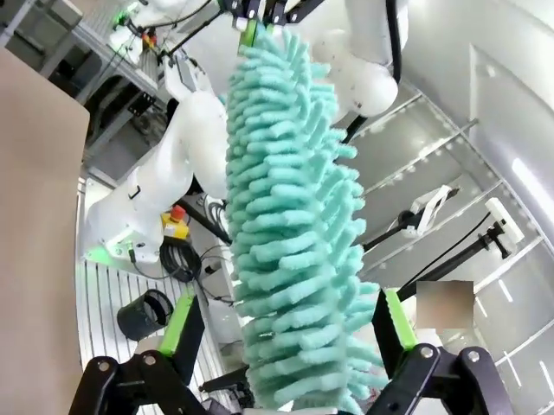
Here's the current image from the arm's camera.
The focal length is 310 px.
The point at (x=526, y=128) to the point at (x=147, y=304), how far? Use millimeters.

Roughly 2316 mm.

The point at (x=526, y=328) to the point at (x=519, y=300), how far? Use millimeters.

Roughly 219 mm.

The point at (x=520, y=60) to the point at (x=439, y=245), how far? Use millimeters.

Roughly 1431 mm.

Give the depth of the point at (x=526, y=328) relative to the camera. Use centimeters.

That's 164 cm.

